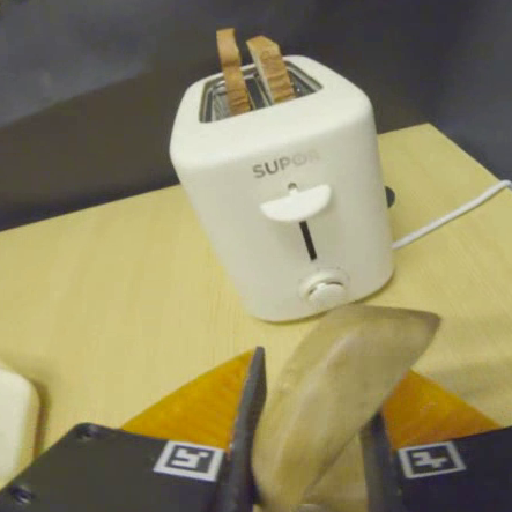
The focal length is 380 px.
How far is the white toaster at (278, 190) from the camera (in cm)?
22.1
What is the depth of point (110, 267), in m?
0.373
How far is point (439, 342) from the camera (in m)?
0.227
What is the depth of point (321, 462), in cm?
6.9
